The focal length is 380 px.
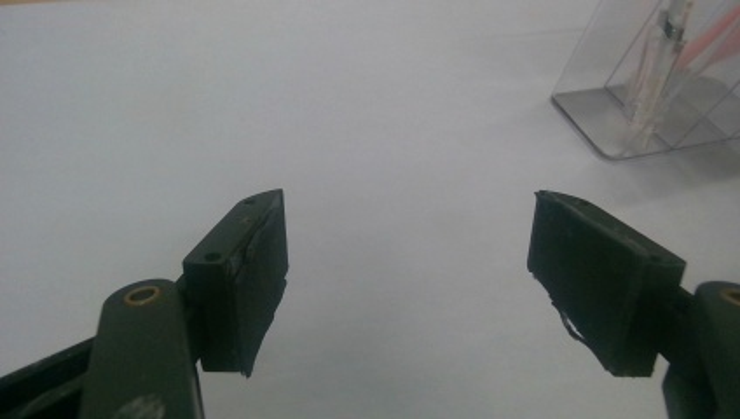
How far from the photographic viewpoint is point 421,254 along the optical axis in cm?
15.9

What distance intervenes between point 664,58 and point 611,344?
0.171 meters

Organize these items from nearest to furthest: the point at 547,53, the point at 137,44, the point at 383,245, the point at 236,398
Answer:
the point at 236,398, the point at 383,245, the point at 137,44, the point at 547,53

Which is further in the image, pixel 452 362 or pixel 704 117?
pixel 704 117

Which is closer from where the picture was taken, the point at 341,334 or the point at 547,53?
the point at 341,334

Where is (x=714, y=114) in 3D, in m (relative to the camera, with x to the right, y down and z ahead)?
(0.173, -0.048, 0.189)

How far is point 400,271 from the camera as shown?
6.05 inches

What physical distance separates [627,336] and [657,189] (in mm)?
160

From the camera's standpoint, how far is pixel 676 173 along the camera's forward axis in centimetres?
20.0

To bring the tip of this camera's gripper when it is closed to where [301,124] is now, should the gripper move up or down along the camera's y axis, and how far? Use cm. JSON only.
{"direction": "up", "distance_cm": 4.7}

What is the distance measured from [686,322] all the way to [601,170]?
0.511 ft

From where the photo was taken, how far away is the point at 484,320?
143 mm

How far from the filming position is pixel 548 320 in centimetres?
14.5

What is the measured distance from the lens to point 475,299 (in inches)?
5.84

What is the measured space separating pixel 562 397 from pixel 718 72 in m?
0.155

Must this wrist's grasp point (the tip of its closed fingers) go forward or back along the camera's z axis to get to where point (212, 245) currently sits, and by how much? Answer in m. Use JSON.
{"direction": "back", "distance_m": 0.040}

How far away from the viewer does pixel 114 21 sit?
0.827 ft

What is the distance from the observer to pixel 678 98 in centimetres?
17.5

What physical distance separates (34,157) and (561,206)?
0.223 metres

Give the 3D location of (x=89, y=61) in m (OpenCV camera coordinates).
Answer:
(-0.167, -0.088, 0.224)

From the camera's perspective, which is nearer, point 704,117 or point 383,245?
point 383,245

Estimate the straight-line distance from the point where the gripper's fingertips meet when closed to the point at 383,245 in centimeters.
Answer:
5.1

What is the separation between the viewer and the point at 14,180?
0.553 ft

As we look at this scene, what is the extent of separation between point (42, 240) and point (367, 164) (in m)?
0.140

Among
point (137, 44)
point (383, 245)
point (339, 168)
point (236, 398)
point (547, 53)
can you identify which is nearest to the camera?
point (236, 398)

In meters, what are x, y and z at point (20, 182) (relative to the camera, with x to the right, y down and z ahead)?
(-0.156, -0.012, 0.168)

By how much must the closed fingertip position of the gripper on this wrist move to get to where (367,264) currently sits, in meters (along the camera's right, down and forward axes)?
(-0.011, 0.020, 0.043)
